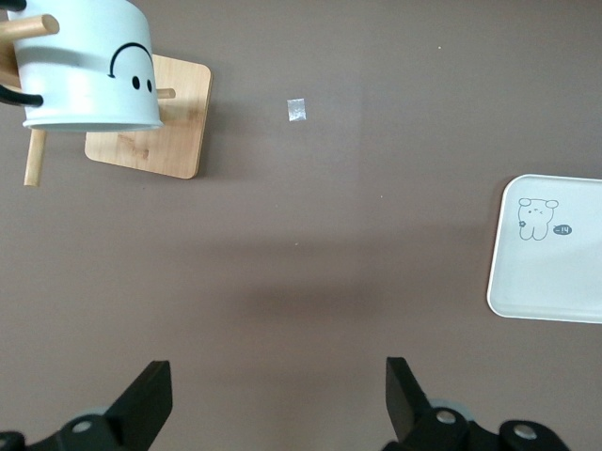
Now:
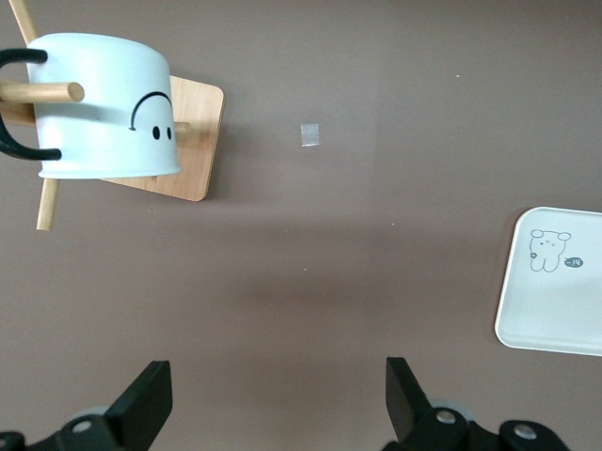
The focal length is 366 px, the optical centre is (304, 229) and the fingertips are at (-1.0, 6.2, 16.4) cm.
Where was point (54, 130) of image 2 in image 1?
[35, 76]
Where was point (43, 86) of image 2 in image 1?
[19, 21]
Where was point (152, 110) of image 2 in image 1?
[131, 60]
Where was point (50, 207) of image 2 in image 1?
[37, 163]
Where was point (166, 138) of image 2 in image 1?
[147, 90]
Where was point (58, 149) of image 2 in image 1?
[40, 95]
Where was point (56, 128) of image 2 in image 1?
[38, 74]
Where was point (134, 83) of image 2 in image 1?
[112, 31]
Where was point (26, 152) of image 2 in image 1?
[9, 94]
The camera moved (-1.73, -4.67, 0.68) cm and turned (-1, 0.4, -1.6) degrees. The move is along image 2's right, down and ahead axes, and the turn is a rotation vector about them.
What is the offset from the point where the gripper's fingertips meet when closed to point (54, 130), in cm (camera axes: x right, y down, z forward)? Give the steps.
Match in image 1: (35, 76)
Lens distortion: small
Without the rotation = (35, 76) rotated by (1, -0.4, 1.6) degrees = (33, 60)
Parallax in y = 60 − 130 = -70 px
Pixels from centre = 60 − 229 = -169 px
Depth = (focal length × move down − pixels from centre × move ahead) ÷ parallax = (366 × (-4.67) − (-169) × 0.68) ÷ (-70) = (-1709.22 − (-114.92)) ÷ (-70) = -1594.3 ÷ (-70) = 22.8 cm
Right of the camera ≈ -15.8 cm
Down from the camera ≈ -6.3 cm
From the fingertips = (right, down, depth) − fingertips = (-15.8, -6.3, 22.8) − (-1.0, 6.2, 16.4) = (-14.8, -12.5, 6.4) cm
Between the fingers? no
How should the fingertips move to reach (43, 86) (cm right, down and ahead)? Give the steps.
Match in image 1: (19, 21)
Lens distortion: small
Without the rotation = (19, 21) rotated by (1, -0.4, 1.6) degrees = (18, 3)
Parallax in y = 3 − 86 = -83 px
Pixels from centre = 3 − 229 = -226 px
Depth = (focal length × move down − pixels from centre × move ahead) ÷ parallax = (366 × (-4.67) − (-226) × 0.68) ÷ (-83) = (-1709.22 − (-153.68)) ÷ (-83) = -1555.54 ÷ (-83) = 18.7 cm
Right of the camera = (x − centre x) × depth ÷ focal length = (43 − 304) × 18.7 ÷ 366 = -13.3 cm
Down from the camera = (y − centre y) × depth ÷ focal length = (86 − 229) × 18.7 ÷ 366 = -7.3 cm
From the fingertips = (right, down, depth) − fingertips = (-13.3, -7.3, 18.7) − (-1.0, 6.2, 16.4) = (-12.3, -13.5, 2.3) cm
Between the fingers? no
